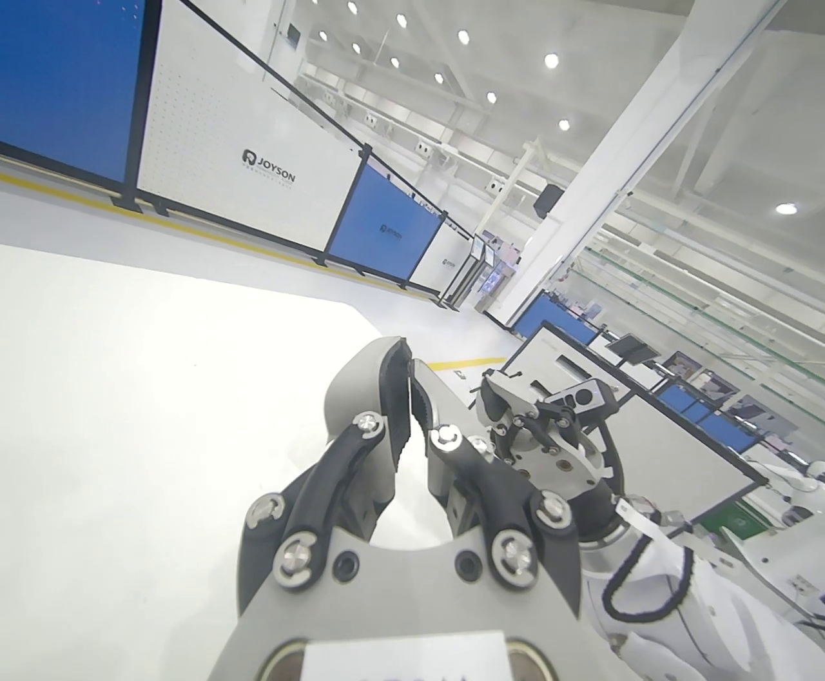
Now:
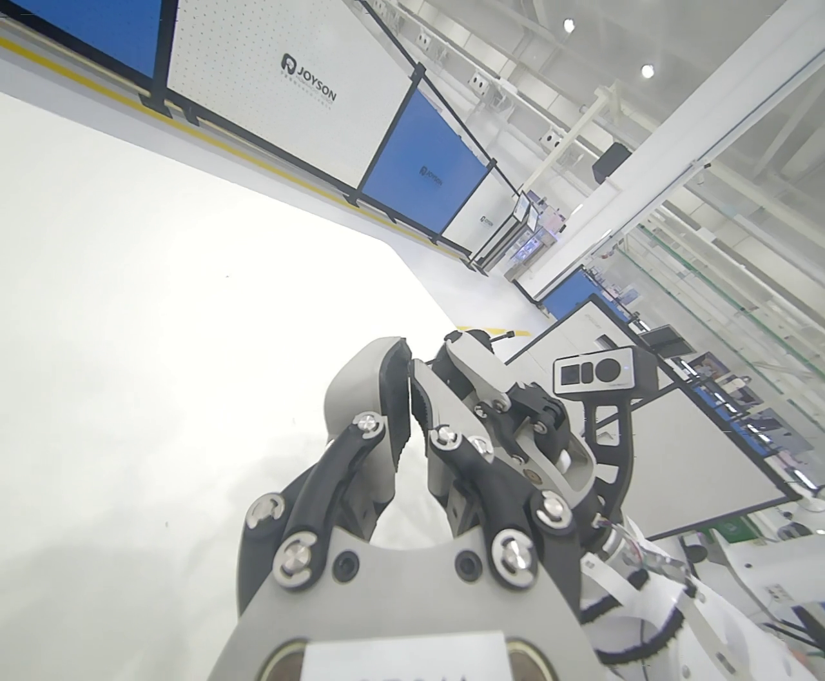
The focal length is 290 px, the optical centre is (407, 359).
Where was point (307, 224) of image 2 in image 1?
[269, 302]
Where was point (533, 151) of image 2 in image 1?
[481, 198]
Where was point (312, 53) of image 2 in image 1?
[269, 146]
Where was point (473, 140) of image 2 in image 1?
[423, 198]
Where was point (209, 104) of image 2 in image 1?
[178, 198]
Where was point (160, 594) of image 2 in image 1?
[146, 656]
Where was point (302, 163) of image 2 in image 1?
[270, 236]
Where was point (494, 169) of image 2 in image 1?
[446, 219]
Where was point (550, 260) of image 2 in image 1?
[513, 289]
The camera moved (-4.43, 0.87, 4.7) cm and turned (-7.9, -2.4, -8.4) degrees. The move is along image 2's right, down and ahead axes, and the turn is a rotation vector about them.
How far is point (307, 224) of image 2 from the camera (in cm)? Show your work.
Match in image 1: (269, 302)
Lens distortion: small
Without the rotation = (269, 302) rotated by (7.9, 2.4, 8.4) degrees = (291, 241)
Parallax in y = 241 - 224 = 17 px
Pixels from centre = 241 - 359 = -118 px
Depth = (focal length · move down - pixels from centre · move ahead) / parallax = (290 · 0.87 - (-118) · 4.7) / 17 = (252.3 - (-554.6)) / 17 = 806.9 / 17 = 47.5 cm
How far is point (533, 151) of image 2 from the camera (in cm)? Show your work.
Match in image 1: (481, 198)
Lens distortion: small
Without the rotation = (481, 198) rotated by (7.9, 2.4, 8.4) degrees = (530, 154)
Parallax in x = 530 - 533 = -3 px, too small to triangulate
Estimated depth ≈ 443.2 cm
